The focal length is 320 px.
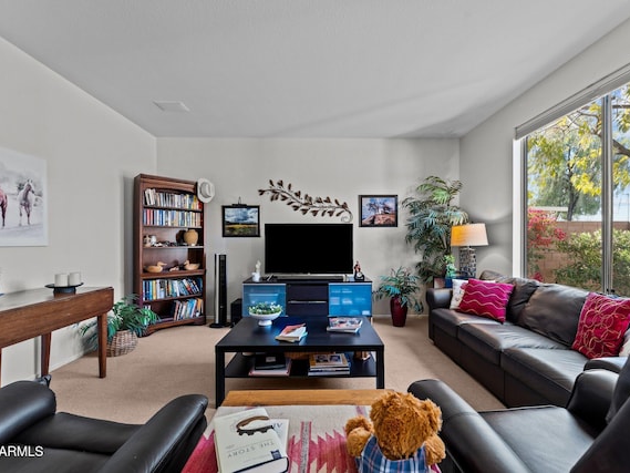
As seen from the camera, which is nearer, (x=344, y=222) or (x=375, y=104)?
(x=375, y=104)

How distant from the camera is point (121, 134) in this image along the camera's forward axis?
3773 mm

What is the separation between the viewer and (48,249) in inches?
109

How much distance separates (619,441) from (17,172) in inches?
139

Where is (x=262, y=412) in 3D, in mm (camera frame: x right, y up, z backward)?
(-197, -666, -1226)

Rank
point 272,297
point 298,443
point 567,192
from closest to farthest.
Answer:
point 298,443 → point 567,192 → point 272,297

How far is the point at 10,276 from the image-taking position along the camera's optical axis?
2430mm

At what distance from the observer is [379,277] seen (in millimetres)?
4578

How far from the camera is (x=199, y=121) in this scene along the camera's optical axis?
3.96 metres

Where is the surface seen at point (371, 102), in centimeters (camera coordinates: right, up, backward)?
(59, 141, -339)

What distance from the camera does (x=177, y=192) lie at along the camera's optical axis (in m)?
4.31

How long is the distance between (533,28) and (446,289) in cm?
232

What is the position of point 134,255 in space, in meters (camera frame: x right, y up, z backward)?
(-2.16, -0.22, -3.88)

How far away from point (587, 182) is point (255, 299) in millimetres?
3560

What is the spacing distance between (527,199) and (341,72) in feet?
7.72

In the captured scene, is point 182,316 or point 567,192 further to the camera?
point 182,316

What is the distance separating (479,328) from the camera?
2.50 m

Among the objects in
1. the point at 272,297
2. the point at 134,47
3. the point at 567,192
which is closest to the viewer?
the point at 134,47

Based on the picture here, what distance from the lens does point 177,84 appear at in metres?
3.03

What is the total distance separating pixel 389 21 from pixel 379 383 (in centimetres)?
239

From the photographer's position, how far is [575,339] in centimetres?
210

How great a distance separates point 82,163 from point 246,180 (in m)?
1.92

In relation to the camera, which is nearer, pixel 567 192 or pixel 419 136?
pixel 567 192
